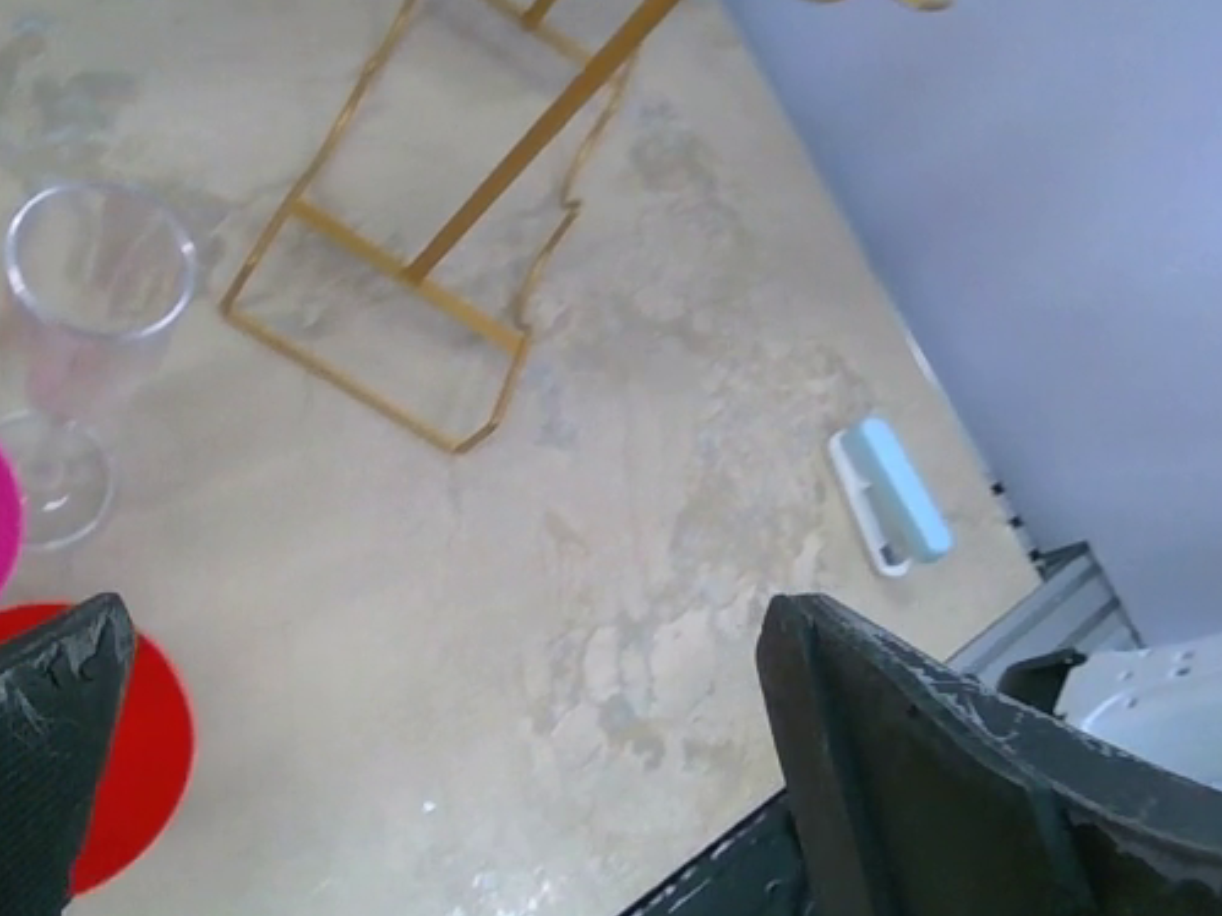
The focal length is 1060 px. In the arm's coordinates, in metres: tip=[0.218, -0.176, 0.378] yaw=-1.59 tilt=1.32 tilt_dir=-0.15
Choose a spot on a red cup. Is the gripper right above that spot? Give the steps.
Red cup: pixel (150, 758)
Going straight down, the gripper lands at: (183, 790)
Offset right in the picture ≈ -0.009 m
Offset up in the picture ≈ 0.010 m
Picture right, in the arm's axes = (cos(yaw), sin(yaw)) = (cos(-1.59), sin(-1.59)) = (-0.019, -1.000)
Picture up, in the arm's axes = (-sin(yaw), cos(yaw)) = (1.000, -0.019)
Move = offset right × picture right + offset up × picture up = -0.009 × (-0.019, -1.000) + 0.010 × (1.000, -0.019) = (0.010, 0.009) m
Target = tip + move = (0.218, -0.176) + (0.010, 0.009) = (0.228, -0.167) m
Distance to move = √(0.010² + 0.009²) = 0.013 m
Lined up (within 0.02 m)? 0.013 < 0.02, so yes
